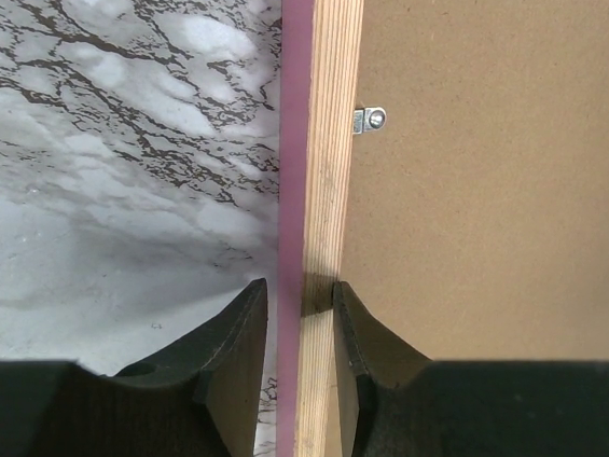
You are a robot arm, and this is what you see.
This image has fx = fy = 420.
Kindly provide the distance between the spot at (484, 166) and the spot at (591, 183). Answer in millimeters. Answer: ~83 mm
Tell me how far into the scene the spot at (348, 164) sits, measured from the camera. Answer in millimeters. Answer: That's 133 mm.
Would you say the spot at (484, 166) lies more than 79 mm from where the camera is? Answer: yes
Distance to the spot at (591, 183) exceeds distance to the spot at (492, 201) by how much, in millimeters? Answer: Roughly 28 mm farther from the camera.
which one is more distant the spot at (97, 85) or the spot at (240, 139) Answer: The spot at (240, 139) is the more distant one.
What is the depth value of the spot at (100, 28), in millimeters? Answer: Approximately 106 mm.
